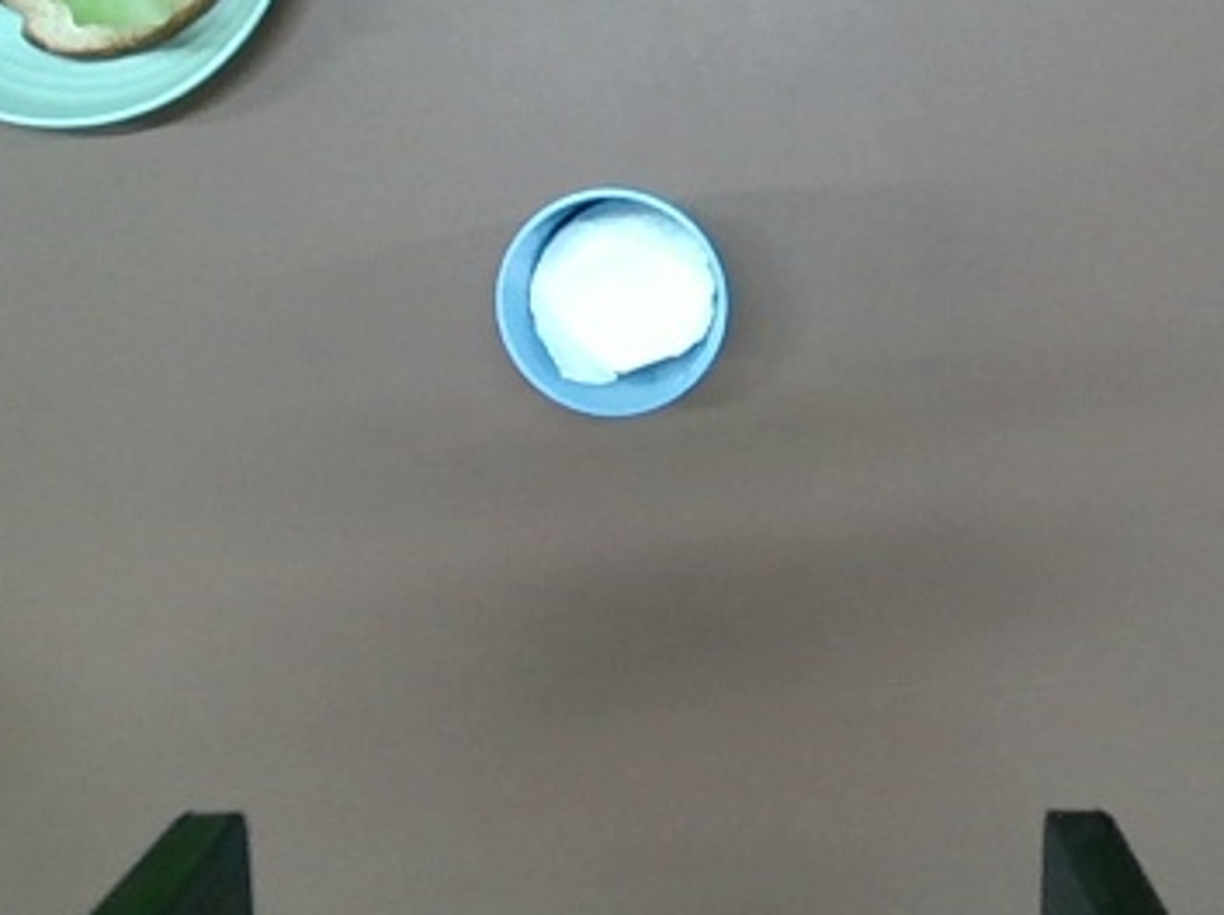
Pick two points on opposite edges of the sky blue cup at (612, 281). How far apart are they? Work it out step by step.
Actual size ~ 9.0 cm
Edges: (612, 188), (612, 417)
Size in pixels = 417 - 188 = 229 px
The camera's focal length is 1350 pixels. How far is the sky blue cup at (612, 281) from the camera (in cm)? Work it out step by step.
Distance from the camera = focal length * actual size / size in pixels = 1350 * 9.0 / 229 = 53.1 cm
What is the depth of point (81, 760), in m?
0.60
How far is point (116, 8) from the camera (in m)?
0.51
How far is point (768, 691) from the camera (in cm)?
59.2
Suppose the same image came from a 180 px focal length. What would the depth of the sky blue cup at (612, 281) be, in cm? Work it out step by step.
Distance from the camera = focal length * actual size / size in pixels = 180 * 9.0 / 229 = 7.1 cm
